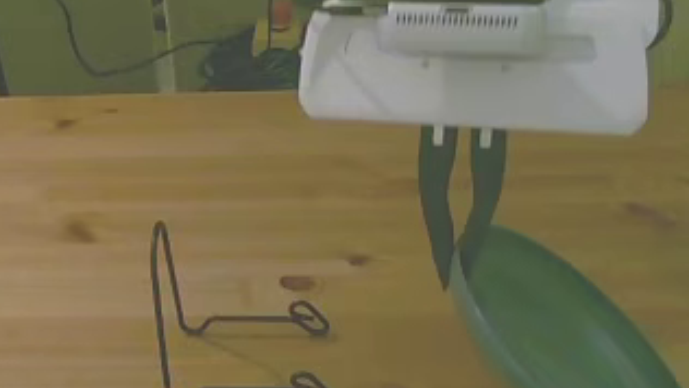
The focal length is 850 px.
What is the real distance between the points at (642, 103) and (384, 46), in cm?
14.5
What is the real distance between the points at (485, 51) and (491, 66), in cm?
1.0
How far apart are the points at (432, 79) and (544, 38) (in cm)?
6.5
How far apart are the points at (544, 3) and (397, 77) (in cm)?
9.0
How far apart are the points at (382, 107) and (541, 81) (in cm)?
9.1
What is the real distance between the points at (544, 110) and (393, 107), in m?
0.085
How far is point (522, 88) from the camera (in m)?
0.478
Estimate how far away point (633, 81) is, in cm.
45.9
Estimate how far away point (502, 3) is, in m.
0.473
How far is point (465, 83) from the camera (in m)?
0.488
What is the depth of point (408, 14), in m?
0.491
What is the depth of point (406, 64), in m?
0.498
